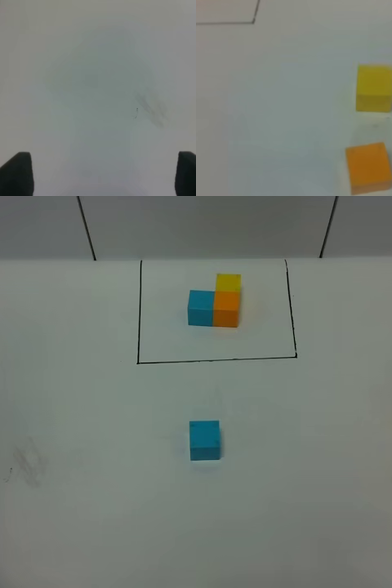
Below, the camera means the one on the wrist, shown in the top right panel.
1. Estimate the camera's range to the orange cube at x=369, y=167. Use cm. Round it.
about 33cm
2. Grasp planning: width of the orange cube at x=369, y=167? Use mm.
about 41mm
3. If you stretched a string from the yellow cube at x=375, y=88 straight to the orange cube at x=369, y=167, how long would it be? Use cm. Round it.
about 9cm
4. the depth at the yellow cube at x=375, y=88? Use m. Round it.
about 0.36m
